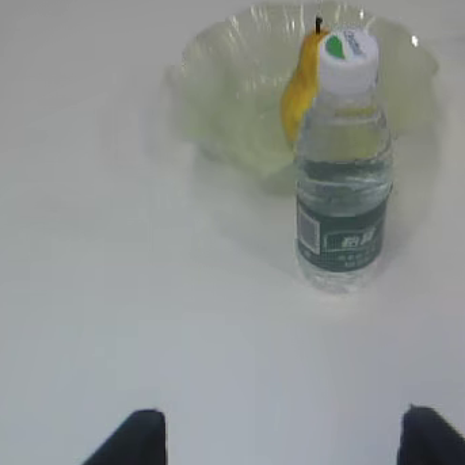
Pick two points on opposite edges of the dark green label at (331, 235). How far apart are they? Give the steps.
Real size ≈ 5.5 cm
Endpoints: (297, 235), (382, 235)
Size in pixels = 382 − 297 = 85 px
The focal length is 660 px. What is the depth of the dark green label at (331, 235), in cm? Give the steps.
Depth = focal length × real size ÷ size in pixels = 660 × 5.5 ÷ 85 = 42.7 cm
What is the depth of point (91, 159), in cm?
56.6
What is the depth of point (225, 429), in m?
0.406
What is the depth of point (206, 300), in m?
0.468
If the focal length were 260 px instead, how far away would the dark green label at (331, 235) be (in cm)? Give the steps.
Depth = focal length × real size ÷ size in pixels = 260 × 5.5 ÷ 85 = 16.8 cm
